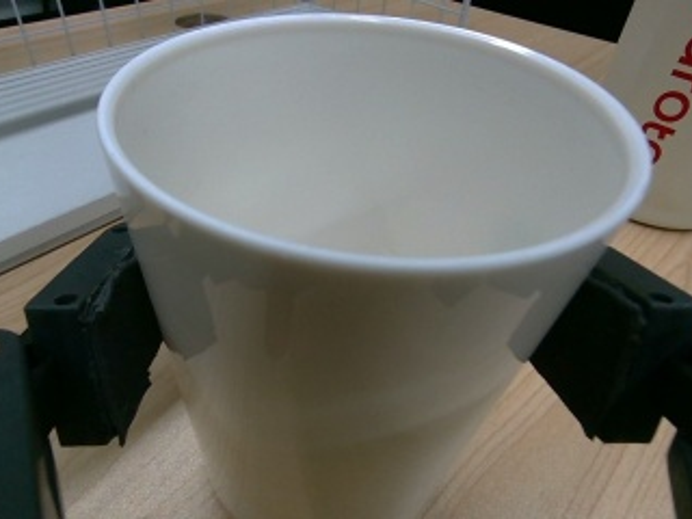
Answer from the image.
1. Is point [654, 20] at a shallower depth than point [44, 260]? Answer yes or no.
no
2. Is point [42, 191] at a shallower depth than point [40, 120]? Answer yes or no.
yes
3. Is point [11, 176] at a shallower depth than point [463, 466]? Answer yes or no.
no
